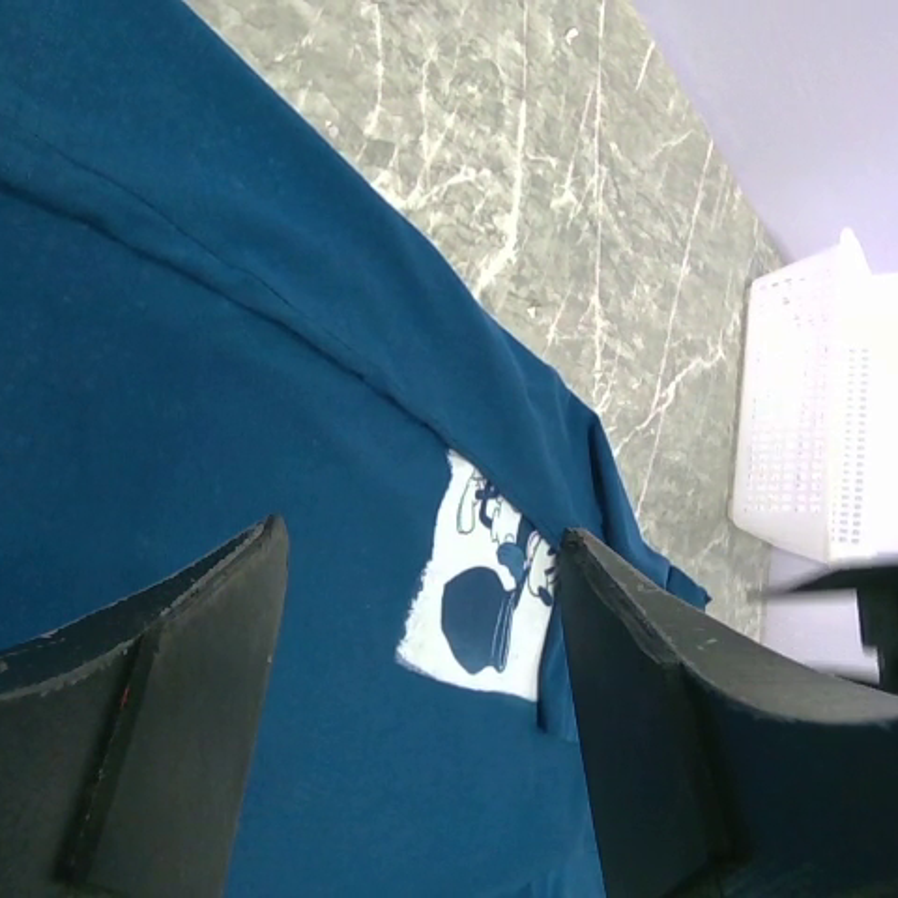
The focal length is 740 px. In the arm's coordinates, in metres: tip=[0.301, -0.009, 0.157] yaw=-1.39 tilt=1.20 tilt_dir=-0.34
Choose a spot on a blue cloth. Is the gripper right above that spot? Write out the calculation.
Blue cloth: at (150, 328)
Where the gripper would land: (89, 520)
Gap right in the image ≈ 0.017 m
Gap up in the image ≈ 0.066 m
Image right, in the arm's axes = (cos(yaw), sin(yaw)) = (cos(-1.39), sin(-1.39)) = (0.180, -0.984)
Image up, in the arm's axes = (-sin(yaw), cos(yaw)) = (0.984, 0.180)
Move = gap right * image right + gap up * image up = 0.017 * (0.180, -0.984) + 0.066 * (0.984, 0.180) = (0.068, -0.005) m
Goal = tip + move = (0.301, -0.009) + (0.068, -0.005) = (0.369, -0.014) m
Distance to move = sqrt(0.068^2 + (-0.005)^2) = 0.068 m
Lined up (within 0.02 m)? 0.068 >= 0.02, so no
